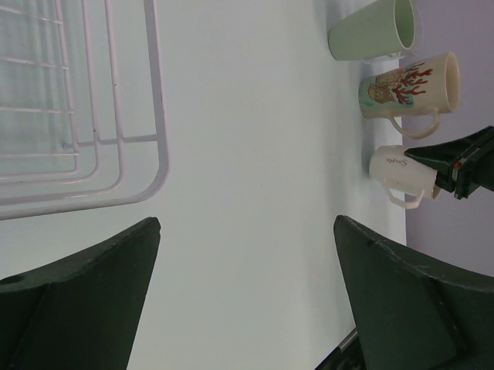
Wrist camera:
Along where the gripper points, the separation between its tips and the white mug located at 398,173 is 261 millimeters.
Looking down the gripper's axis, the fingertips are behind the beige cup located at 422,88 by 327 millimeters.
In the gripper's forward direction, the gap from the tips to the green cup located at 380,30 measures 345 millimeters.
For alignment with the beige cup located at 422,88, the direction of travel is right.
